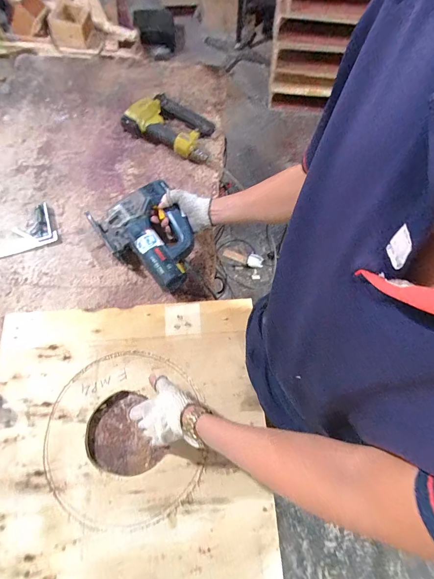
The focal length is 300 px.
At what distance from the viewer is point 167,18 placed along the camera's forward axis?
1722mm

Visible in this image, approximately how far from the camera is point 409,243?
19.0cm

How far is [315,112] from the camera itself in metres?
1.593

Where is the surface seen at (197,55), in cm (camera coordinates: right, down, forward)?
(-10.7, -129.3, 167.1)

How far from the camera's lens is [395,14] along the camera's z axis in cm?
21.0

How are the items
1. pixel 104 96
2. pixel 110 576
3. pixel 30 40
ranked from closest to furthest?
pixel 110 576
pixel 104 96
pixel 30 40

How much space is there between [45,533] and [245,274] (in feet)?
3.766

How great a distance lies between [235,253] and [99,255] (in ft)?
2.834

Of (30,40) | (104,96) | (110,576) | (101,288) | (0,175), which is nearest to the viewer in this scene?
(110,576)

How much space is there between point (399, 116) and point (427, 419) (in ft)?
0.670

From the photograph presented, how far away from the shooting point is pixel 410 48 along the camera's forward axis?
0.198 meters

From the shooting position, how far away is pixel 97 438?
0.575 meters

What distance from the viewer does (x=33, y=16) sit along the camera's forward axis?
1423 millimetres

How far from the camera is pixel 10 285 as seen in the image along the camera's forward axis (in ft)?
2.232

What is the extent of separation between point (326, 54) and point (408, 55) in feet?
4.995

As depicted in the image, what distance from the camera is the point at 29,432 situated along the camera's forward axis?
569mm

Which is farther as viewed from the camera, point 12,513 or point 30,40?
point 30,40

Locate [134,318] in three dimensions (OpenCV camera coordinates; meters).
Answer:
(-0.175, 0.062, 0.642)

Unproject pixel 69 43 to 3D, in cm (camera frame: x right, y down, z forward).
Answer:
(-74.7, -124.2, 152.8)

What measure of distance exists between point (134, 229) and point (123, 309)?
175 mm

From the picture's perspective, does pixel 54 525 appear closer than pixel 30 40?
Yes

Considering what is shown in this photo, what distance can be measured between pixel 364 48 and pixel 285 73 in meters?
1.511

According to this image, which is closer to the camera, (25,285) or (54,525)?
(54,525)
